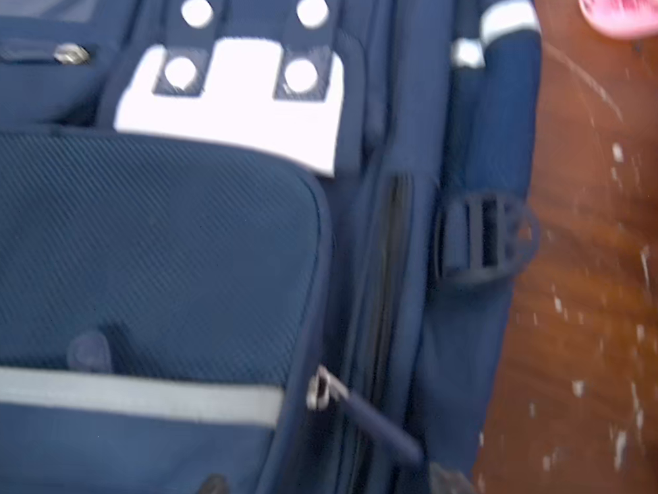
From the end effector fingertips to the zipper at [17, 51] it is 267 millimeters.
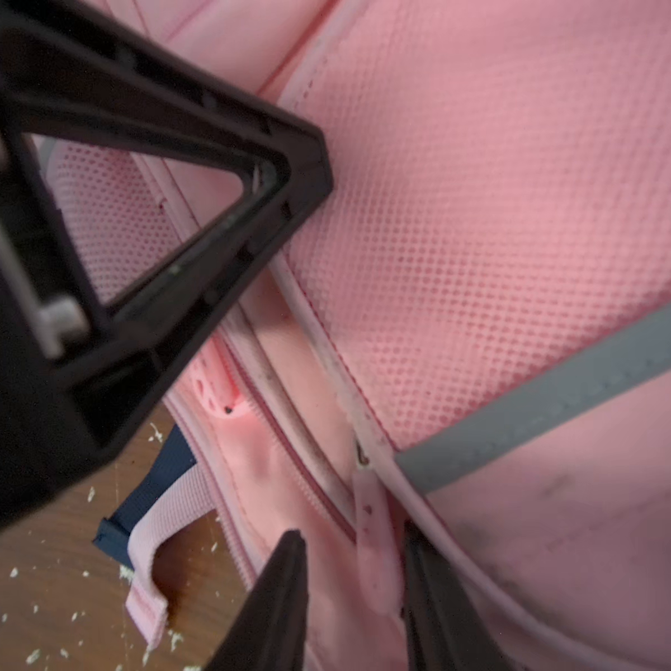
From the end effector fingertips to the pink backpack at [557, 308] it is 74 millimeters.
